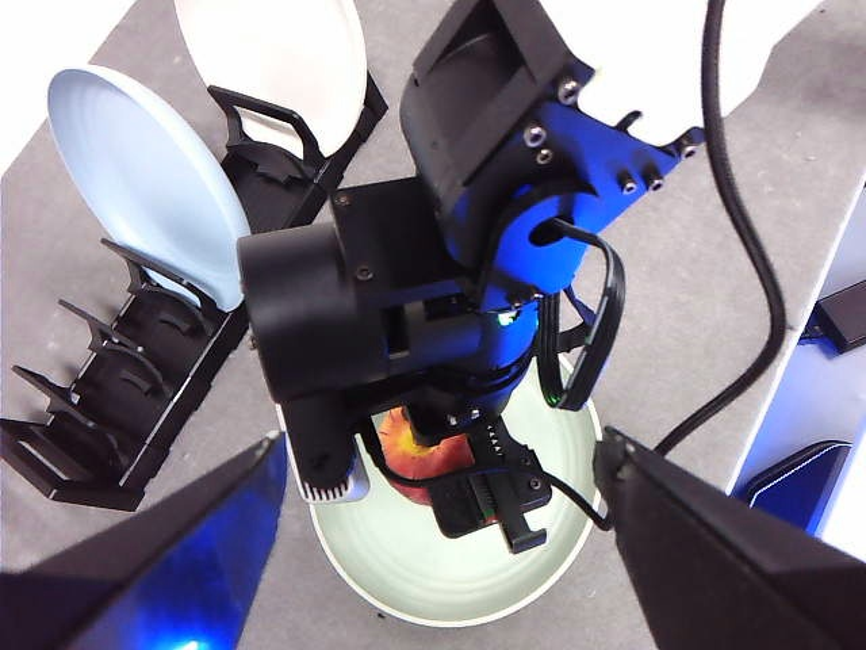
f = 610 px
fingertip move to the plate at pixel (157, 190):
Left 22.4 centimeters; up 0.2 centimeters; forward 37.6 centimeters.
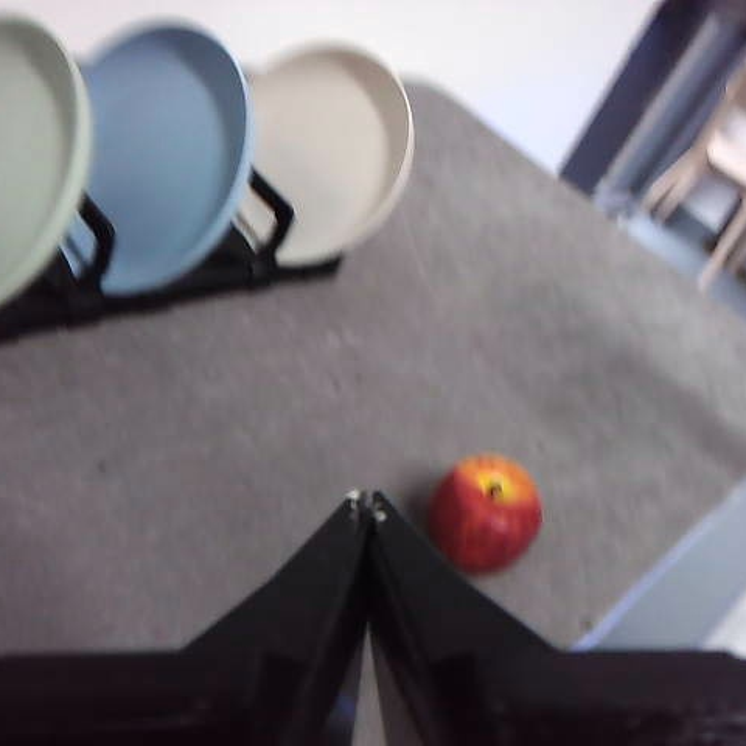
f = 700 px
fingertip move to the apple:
Right 7.2 centimeters; down 16.3 centimeters; forward 25.6 centimeters.
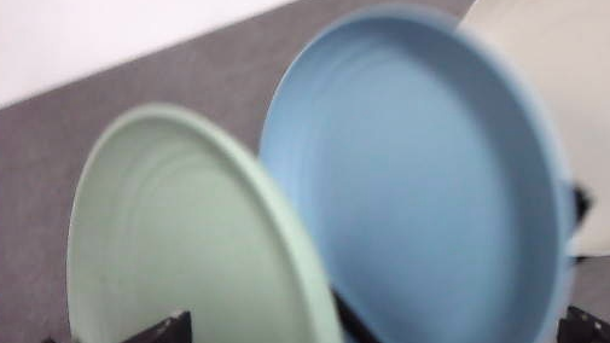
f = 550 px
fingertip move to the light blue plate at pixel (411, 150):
Right 1.7 centimeters; up 0.4 centimeters; forward 16.6 centimeters.
